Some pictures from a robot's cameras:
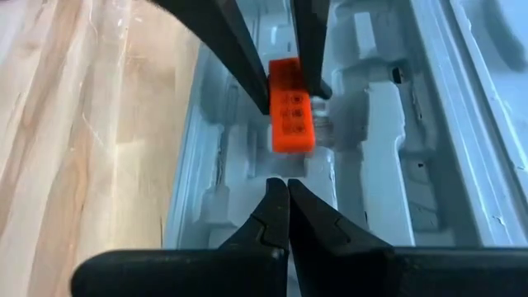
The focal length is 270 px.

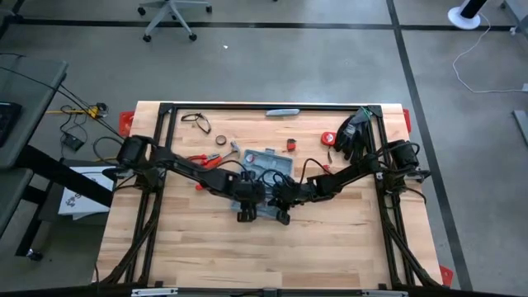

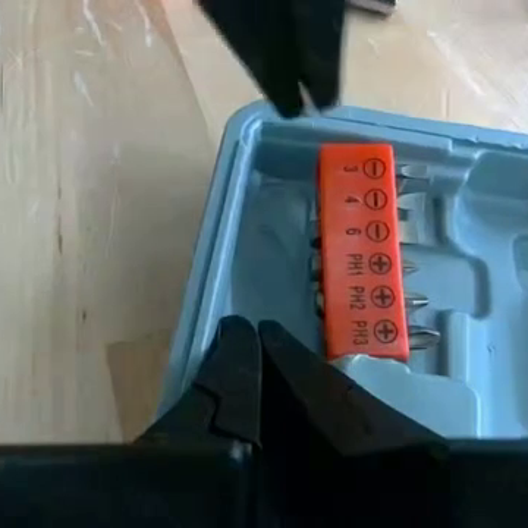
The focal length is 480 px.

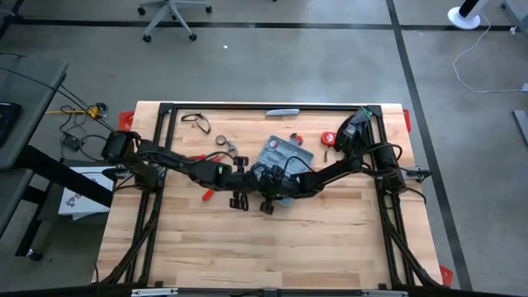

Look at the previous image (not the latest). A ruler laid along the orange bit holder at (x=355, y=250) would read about 5.4 centimeters.
